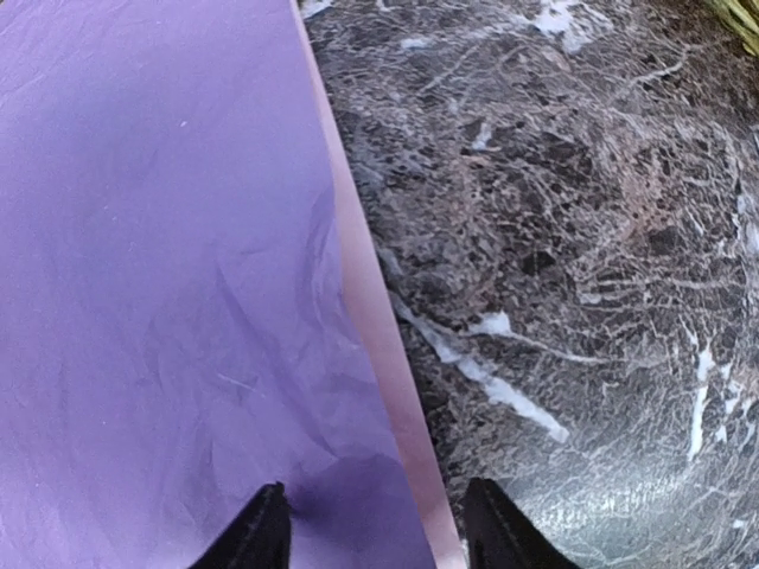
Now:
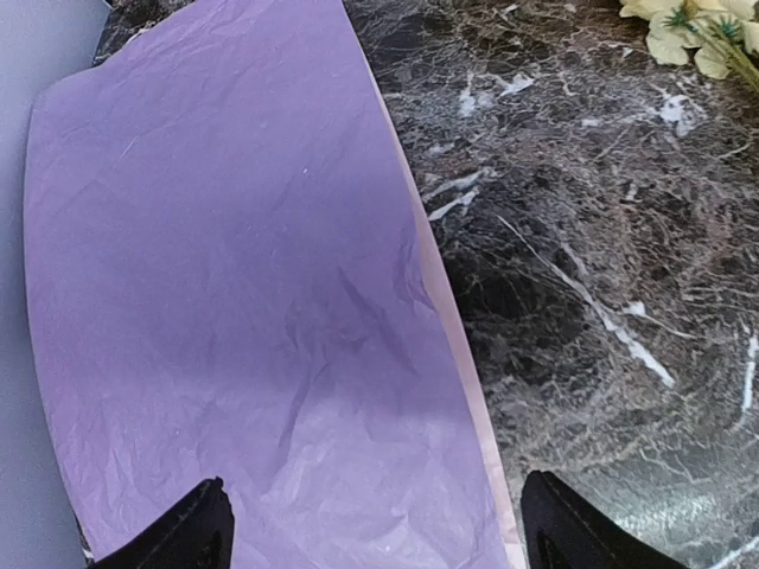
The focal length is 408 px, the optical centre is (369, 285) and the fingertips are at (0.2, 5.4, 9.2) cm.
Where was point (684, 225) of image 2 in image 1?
[581, 182]
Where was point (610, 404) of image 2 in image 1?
[456, 475]
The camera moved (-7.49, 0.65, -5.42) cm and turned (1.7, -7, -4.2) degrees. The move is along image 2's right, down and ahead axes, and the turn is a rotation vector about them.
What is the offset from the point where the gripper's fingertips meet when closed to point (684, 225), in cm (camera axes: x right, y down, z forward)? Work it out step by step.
In image 1: (581, 182)
Lens distortion: too large to triangulate
Estimated depth ≈ 15.6 cm
Right of the camera ≈ 15.4 cm
Down from the camera ≈ -2.9 cm
Offset = (right, down, depth) - fingertips = (15.4, -2.9, 15.6) - (0.2, 5.4, 9.2) = (15.2, -8.3, 6.4) cm
Would closing now pinch that exact spot? no
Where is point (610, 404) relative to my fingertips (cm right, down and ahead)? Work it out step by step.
In image 1: (456, 475)
Lens distortion: too large to triangulate
Estimated depth ≈ 15.6 cm
Right of the camera ≈ 10.8 cm
Down from the camera ≈ 5.3 cm
Offset = (right, down, depth) - fingertips = (10.8, 5.3, 15.6) - (0.2, 5.4, 9.2) = (10.6, -0.1, 6.4) cm
Would closing now pinch that exact spot? no
